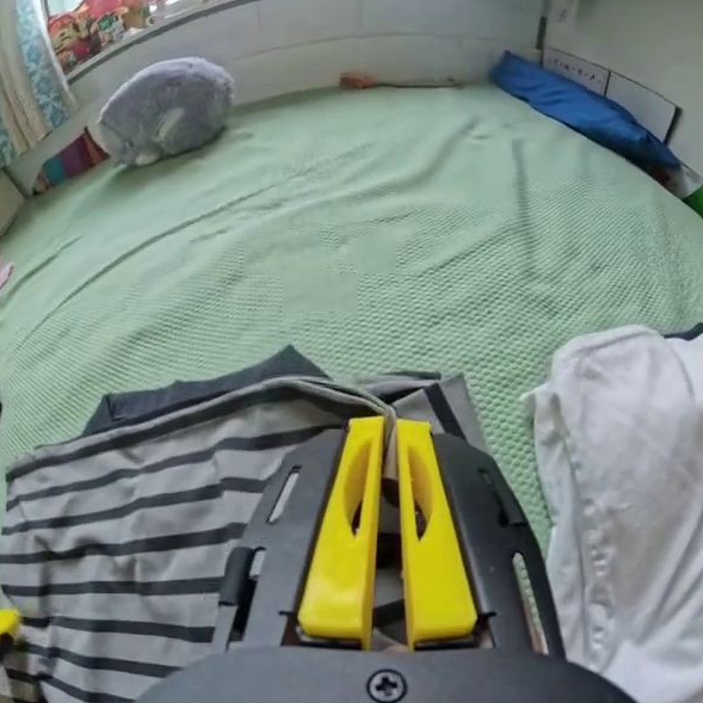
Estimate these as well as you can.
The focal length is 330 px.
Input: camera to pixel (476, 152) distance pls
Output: 52.1 centimeters
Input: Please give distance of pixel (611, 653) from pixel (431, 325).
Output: 28.7 centimeters
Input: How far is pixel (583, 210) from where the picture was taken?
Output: 39.4 centimeters
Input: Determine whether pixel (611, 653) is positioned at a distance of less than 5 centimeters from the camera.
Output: no
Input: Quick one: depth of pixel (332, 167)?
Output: 53.2 centimeters
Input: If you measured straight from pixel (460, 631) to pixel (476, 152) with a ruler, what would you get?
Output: 65.6 centimeters
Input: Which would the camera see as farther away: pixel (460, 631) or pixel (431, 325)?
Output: pixel (431, 325)
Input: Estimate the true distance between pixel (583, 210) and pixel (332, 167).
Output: 39.0 centimeters
